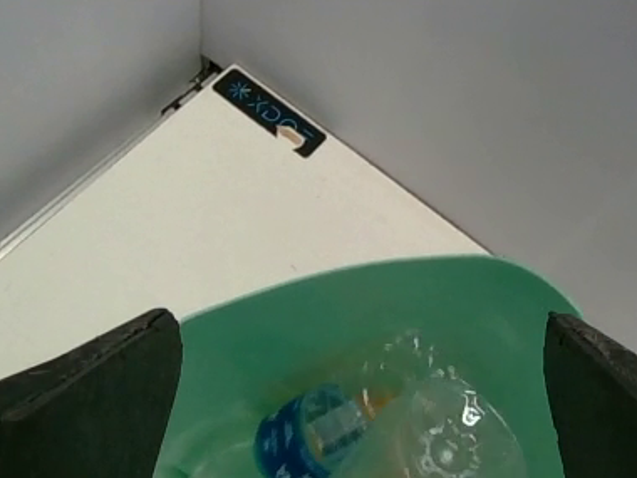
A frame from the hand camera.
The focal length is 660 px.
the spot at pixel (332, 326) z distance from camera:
319 millimeters
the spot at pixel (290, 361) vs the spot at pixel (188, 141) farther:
the spot at pixel (188, 141)
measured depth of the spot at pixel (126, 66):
568 millimeters
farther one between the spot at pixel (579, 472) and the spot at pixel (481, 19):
the spot at pixel (481, 19)
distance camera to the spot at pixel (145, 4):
537 millimeters
